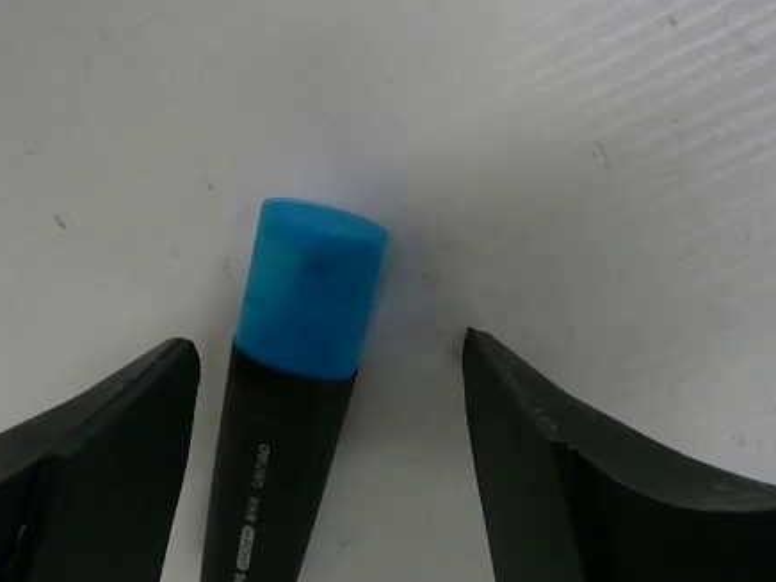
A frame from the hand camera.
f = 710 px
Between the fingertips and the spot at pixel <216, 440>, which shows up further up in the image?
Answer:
The fingertips
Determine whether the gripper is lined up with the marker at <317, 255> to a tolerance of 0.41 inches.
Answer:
No
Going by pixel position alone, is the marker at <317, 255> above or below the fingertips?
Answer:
Above
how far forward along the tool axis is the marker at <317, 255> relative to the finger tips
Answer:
Approx. 0.6 centimetres
